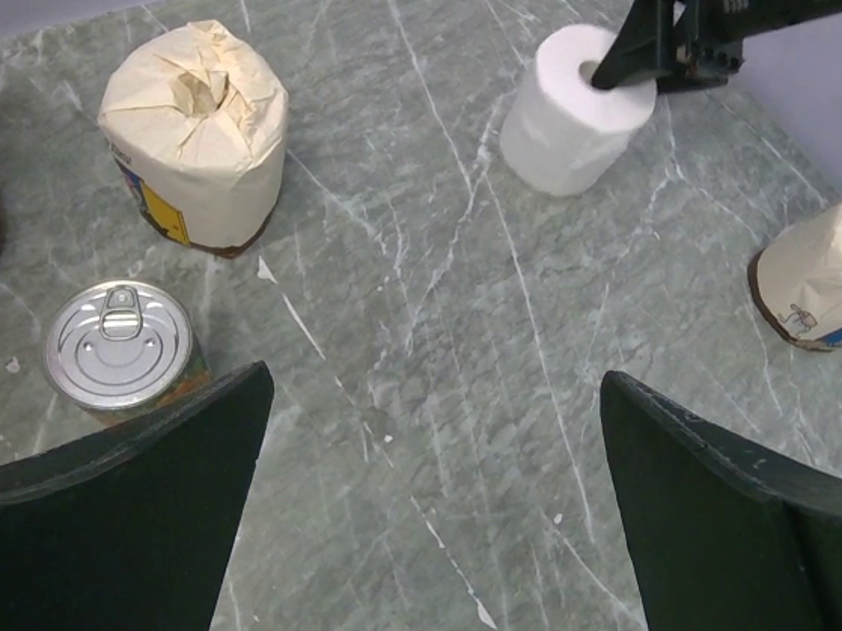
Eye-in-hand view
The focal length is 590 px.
<question>If the paper towel roll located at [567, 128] gets towed away from the middle of the image, which side goes last, right or left?</question>
<answer>left</answer>
<question>Taking x to grow rightward, would the offset dx = x_centre - x_object for the paper towel roll be positive or negative?</question>
<answer>negative</answer>
